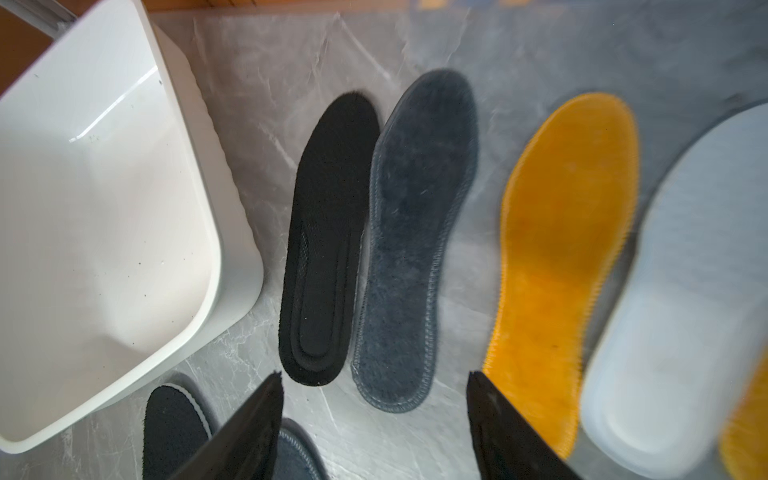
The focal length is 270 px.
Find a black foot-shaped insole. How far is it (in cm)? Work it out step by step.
Position in the image: (329, 214)
Opposite edges: (305, 384), (346, 94)
Apparent size = √((346 - 305)² + (384 - 94)²) = 293 px
Actual size ≈ 24.7 cm
Depth = focal length × actual size / apparent size = 270 × 24.7 / 293 = 22.8 cm
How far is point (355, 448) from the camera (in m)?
0.20
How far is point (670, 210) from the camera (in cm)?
17.5
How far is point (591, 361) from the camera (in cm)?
17.6
